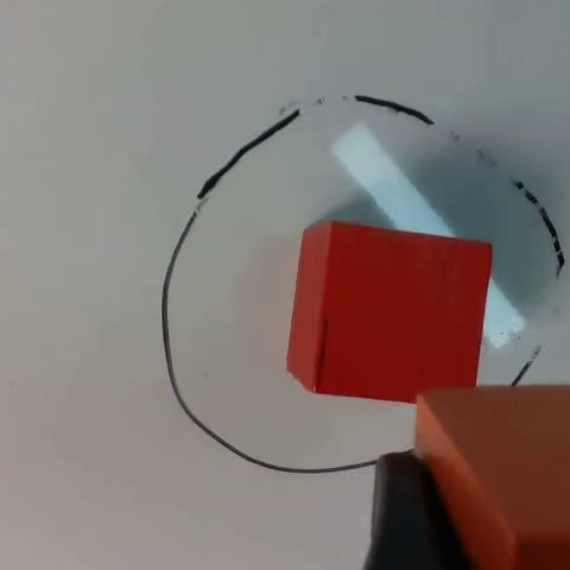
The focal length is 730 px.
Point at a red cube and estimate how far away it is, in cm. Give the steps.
Pixel: (392, 311)
Endpoints: (377, 399), (399, 230)
Apparent size = sqrt((399 - 377)^2 + (399 - 230)^2) = 170 px
Physical size ≈ 4.9 cm
Depth = focal length * physical size / apparent size = 730 * 4.9 / 170 = 21.0 cm
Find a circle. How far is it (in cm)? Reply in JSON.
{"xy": [166, 322], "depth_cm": 25.2}
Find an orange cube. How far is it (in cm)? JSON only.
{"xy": [564, 476], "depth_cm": 8.6}
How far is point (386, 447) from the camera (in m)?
0.265
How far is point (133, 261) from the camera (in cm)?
25.1
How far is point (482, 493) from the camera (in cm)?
8.5
